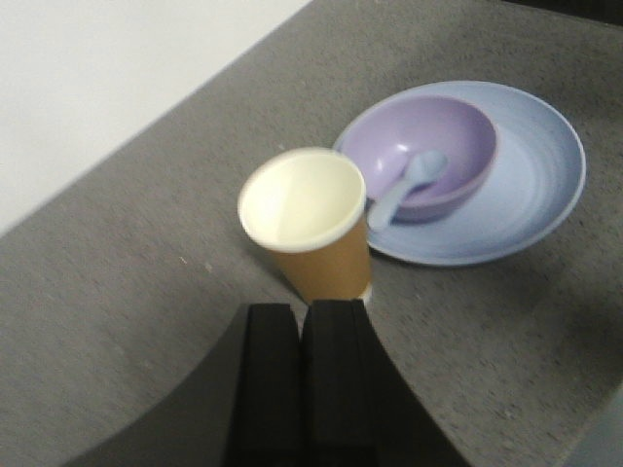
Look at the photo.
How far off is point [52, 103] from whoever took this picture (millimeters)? 577 mm
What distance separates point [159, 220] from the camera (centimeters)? 54.1 cm
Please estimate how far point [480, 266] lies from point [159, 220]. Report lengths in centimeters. 34.1 cm
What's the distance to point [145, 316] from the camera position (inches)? 18.2 in
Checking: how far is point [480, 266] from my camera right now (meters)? 0.402 m
